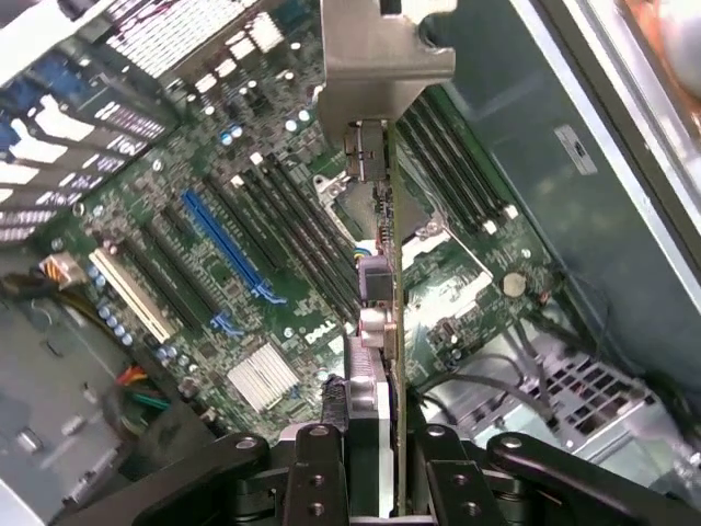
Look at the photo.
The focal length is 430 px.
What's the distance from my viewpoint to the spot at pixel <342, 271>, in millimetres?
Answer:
around 340 millimetres
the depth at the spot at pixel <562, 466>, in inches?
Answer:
around 3.6 inches
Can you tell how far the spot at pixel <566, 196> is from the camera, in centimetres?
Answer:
around 26.9 centimetres
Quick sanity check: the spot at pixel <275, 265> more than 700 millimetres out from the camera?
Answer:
no
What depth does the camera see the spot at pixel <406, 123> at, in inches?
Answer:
around 13.0 inches
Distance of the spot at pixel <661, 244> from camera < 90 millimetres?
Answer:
no
